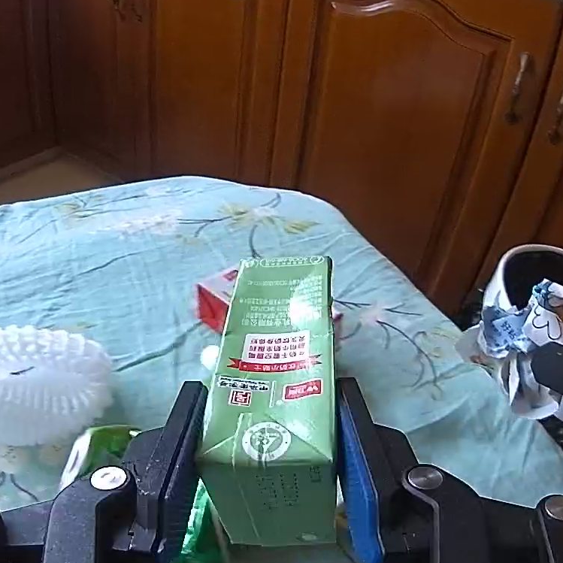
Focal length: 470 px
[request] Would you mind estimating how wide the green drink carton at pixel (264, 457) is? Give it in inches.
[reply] 1.1
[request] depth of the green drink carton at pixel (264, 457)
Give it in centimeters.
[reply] 9.2
